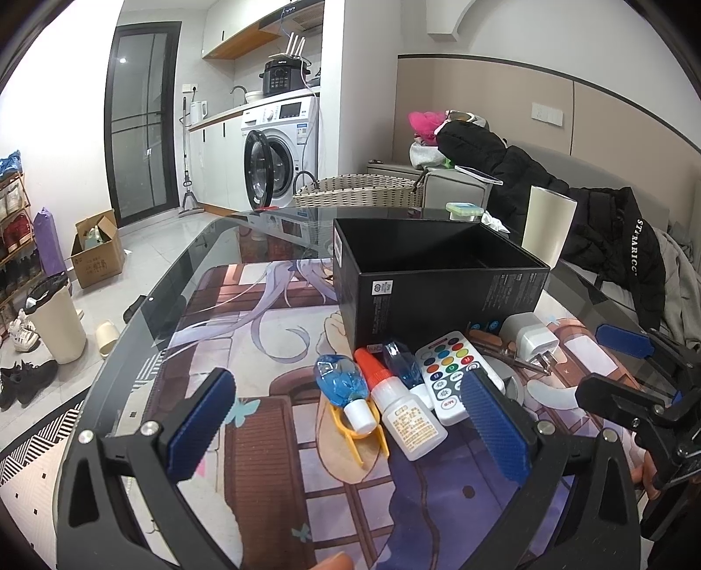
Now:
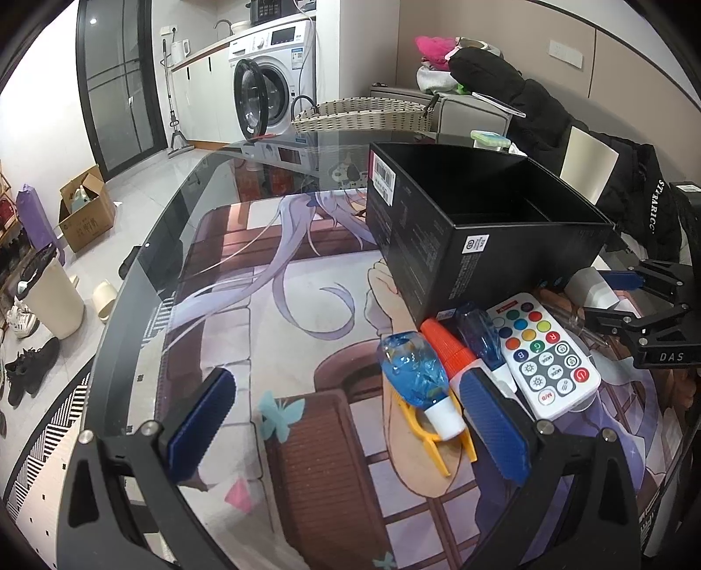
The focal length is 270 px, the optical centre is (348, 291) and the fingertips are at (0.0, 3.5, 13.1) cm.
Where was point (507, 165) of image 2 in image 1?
[457, 230]
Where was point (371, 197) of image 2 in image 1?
[334, 263]
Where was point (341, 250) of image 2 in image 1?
[308, 303]
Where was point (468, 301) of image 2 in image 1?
[395, 338]
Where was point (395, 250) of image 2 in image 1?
[343, 301]
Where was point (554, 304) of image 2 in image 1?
[483, 340]
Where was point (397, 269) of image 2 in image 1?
[345, 317]
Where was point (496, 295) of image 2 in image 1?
[423, 334]
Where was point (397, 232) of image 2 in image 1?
[343, 287]
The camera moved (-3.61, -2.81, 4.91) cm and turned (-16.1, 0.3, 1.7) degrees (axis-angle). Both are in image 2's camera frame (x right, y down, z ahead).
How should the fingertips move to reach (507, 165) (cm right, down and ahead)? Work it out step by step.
In image 1: (457, 230)
Lens distortion: too large to triangulate
Depth ≈ 20.8 cm
Right of the camera ≈ 15.4 cm
Down from the camera ≈ -12.3 cm
Offset = (right, down, depth) − fingertips = (15.4, -12.3, 20.8) − (0.0, 3.5, 13.1) = (15.4, -15.8, 7.7) cm
Between the fingers? no
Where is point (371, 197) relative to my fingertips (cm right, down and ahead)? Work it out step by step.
In image 1: (334, 263)
Lens distortion: small
With the camera's turn undone = (334, 263) rotated by (16.1, -0.3, -1.7) degrees = (329, 182)
Parallax in x = 329 − 371 = -42 px
Pixels from centre = 329 − 348 = -19 px
Depth = (focal length × move right − pixels from centre × move ahead) / parallax = (270 × (-3.61) − (-19) × 4.91) / (-42) = (-974.7 − (-93.29)) / (-42) = -881.41 / (-42) = 21.0 cm
Right of the camera ≈ 1.9 cm
Down from the camera ≈ -7.6 cm
Offset = (right, down, depth) − fingertips = (1.9, -7.6, 21.0) − (0.0, 3.5, 13.1) = (1.9, -11.1, 7.9) cm
Between the fingers? no
